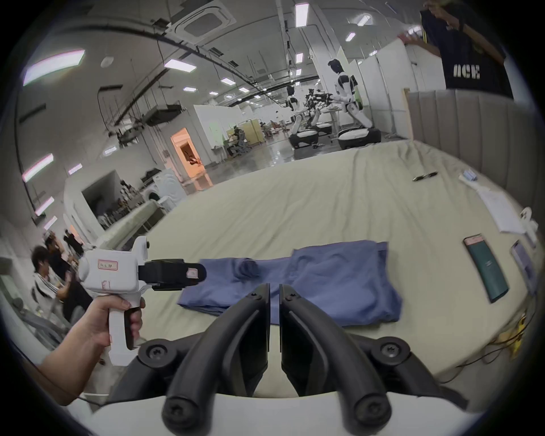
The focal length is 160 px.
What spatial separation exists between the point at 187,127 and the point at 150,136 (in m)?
1.911

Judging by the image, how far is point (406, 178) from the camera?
1.438 ft

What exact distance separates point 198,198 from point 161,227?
34.9 centimetres

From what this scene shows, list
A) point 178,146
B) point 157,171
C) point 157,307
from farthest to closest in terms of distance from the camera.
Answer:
point 178,146 → point 157,171 → point 157,307

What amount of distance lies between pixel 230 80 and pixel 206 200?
7578mm

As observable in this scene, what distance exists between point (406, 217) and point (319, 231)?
23.3 cm

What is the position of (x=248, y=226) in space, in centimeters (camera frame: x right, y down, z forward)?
(-7.8, 2.7, 52.8)

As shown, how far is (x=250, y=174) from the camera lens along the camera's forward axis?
1.133 metres

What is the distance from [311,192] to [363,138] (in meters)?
2.119

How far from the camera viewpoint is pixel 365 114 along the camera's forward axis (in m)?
3.229

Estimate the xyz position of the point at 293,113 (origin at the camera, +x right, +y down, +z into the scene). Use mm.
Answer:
(489, -2458, 3262)

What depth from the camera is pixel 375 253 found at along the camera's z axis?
24.6cm

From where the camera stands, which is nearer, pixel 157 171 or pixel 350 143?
pixel 350 143

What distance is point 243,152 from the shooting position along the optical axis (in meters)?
6.706

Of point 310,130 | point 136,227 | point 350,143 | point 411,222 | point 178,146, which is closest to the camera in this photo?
point 411,222

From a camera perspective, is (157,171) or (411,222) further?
(157,171)

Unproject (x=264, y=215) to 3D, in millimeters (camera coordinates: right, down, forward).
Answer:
(-26, -10, 556)

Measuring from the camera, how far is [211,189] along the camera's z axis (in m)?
1.201

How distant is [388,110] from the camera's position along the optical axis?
220.7 cm

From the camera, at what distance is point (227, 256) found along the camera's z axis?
433 millimetres

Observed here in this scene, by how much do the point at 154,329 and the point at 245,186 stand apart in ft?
2.679

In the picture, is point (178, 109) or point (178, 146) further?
point (178, 146)

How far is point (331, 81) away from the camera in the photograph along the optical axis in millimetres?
3922
